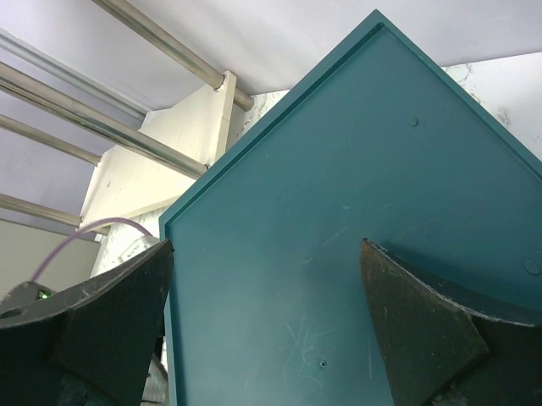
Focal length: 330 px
Measured in 3D, the distance from the surface at column 190, row 138 to the surface at column 365, row 375 is 45.3 cm.
Measured from the camera, the surface at column 16, row 58 sits behind the surface at column 227, row 373 by 52.9 cm.
The surface at column 497, row 249 has a depth from the camera of 12.1 cm.
From the camera's viewpoint, the closer of the surface at column 190, row 138 and the surface at column 365, row 375 is the surface at column 365, row 375.
From the lens, the surface at column 265, row 50 is about 42.9 cm away.
The depth of the surface at column 375, row 138 is 17.2 cm.
Between the surface at column 227, row 373 and the surface at column 375, row 138, the distance is 15.4 cm.
